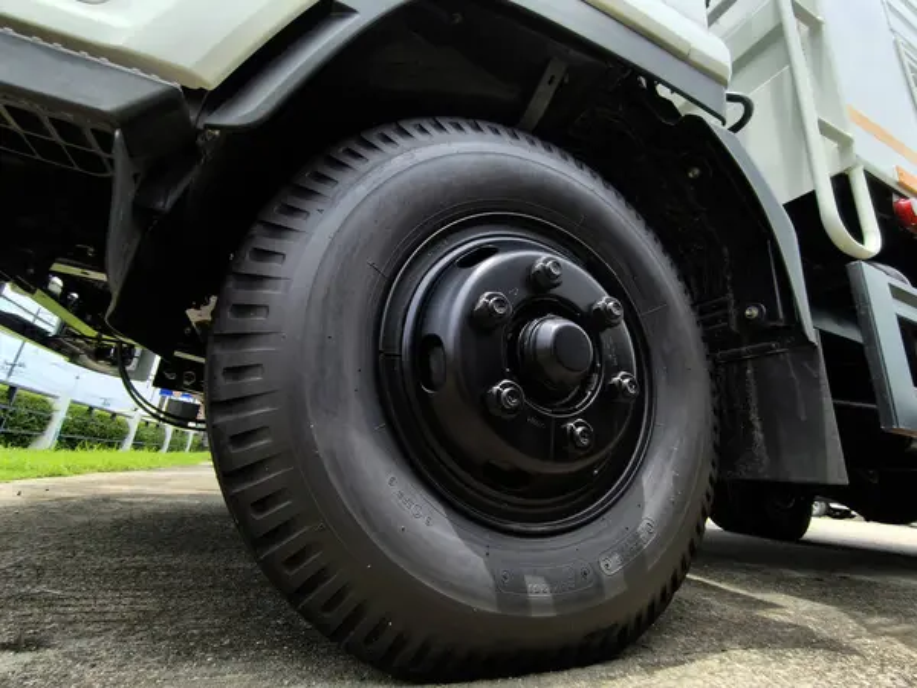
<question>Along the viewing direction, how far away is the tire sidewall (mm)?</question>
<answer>1114 mm</answer>
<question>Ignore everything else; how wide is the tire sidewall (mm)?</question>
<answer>710 mm</answer>
